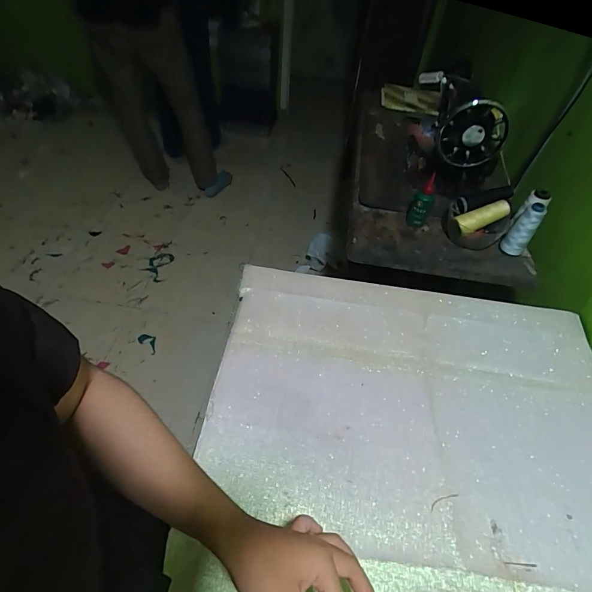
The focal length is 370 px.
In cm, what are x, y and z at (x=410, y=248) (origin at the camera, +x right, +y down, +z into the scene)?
(23.3, -9.6, 75.9)

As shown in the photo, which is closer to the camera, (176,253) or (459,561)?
(459,561)

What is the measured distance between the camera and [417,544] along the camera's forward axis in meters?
0.429

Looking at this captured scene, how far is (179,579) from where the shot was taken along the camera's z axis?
0.395m

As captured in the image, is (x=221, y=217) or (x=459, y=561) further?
(x=221, y=217)

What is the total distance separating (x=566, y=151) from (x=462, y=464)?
67.1 cm

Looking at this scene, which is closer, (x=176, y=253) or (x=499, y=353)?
(x=499, y=353)

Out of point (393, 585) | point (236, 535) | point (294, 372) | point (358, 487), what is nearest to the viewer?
point (236, 535)

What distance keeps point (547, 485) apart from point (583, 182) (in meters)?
0.573

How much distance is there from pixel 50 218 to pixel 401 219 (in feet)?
5.848

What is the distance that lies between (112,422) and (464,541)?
0.409 metres

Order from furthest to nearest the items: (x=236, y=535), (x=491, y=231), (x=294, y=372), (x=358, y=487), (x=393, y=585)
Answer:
(x=491, y=231) → (x=294, y=372) → (x=358, y=487) → (x=393, y=585) → (x=236, y=535)

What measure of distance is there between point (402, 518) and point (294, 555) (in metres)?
0.216

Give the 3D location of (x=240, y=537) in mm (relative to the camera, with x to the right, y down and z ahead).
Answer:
(-43, 188, 290)

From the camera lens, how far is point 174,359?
1.380 m

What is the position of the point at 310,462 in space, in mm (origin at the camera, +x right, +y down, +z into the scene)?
(18, 215, 480)

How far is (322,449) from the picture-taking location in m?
0.492

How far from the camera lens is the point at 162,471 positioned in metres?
0.307

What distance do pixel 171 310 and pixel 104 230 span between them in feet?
1.923

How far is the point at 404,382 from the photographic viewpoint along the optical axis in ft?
1.867

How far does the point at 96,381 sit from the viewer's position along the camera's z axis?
0.338 meters

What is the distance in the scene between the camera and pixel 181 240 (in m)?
1.773

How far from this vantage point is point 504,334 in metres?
0.622
